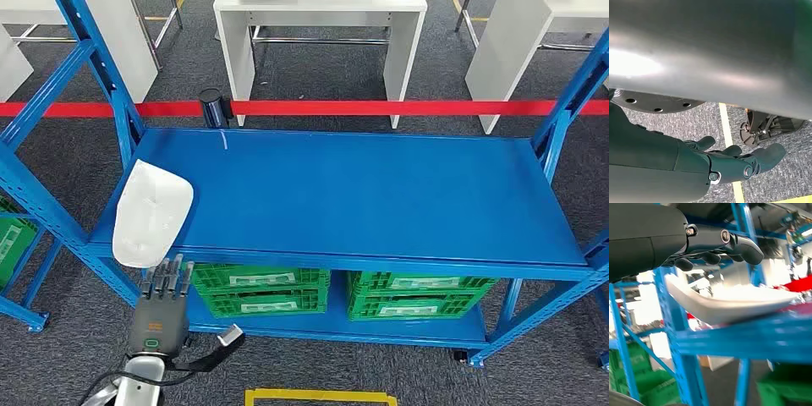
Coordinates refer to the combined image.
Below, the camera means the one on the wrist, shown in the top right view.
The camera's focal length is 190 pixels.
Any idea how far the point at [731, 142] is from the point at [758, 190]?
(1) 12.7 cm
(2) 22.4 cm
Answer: 2
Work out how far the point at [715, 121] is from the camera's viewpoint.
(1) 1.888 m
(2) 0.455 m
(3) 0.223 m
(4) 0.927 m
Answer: 4
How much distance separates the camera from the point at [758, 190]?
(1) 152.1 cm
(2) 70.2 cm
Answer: 2
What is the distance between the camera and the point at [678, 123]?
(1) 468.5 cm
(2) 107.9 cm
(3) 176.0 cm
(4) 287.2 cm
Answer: 2
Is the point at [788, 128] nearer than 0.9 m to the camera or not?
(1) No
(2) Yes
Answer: 2
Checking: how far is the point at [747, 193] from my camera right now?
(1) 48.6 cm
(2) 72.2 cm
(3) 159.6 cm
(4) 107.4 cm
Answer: 2
